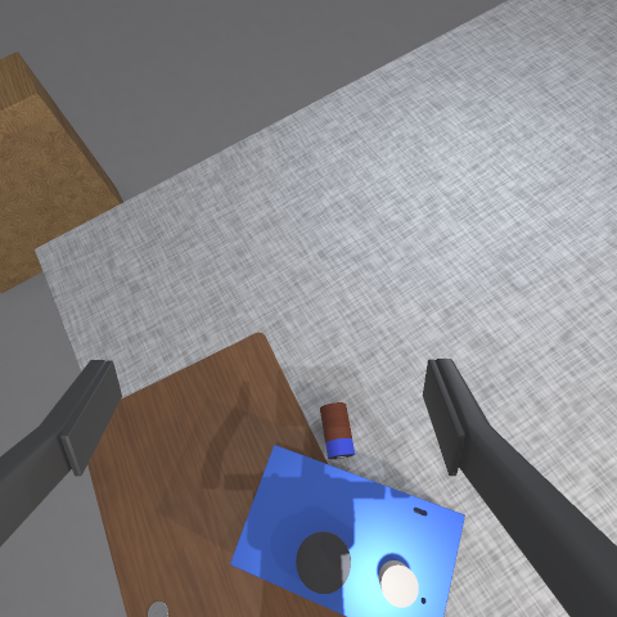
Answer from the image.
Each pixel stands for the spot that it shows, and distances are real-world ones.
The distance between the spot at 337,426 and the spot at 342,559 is 14.4 cm.
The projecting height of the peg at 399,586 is 5.3 cm.
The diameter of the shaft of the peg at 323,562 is 5.3 cm.
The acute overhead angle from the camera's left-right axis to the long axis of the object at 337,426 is 82°.
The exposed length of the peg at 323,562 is 1.8 cm.
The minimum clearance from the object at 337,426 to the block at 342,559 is 1.0 cm.
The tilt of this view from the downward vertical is 25°.
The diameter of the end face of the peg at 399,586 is 3.2 cm.
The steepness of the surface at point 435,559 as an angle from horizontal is 0°.
